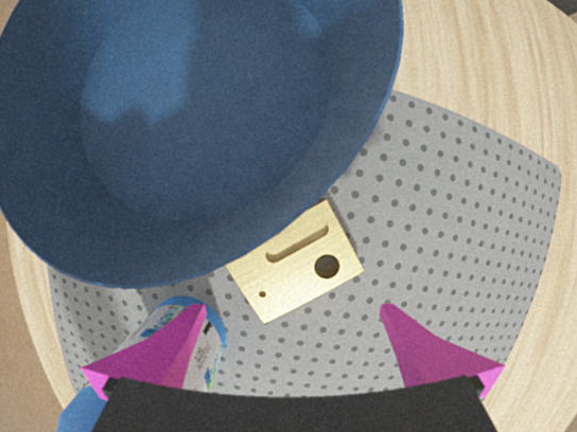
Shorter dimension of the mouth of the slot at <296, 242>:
9 mm
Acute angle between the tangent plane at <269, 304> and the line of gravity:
90 deg
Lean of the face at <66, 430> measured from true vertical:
24 deg
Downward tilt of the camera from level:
83 deg
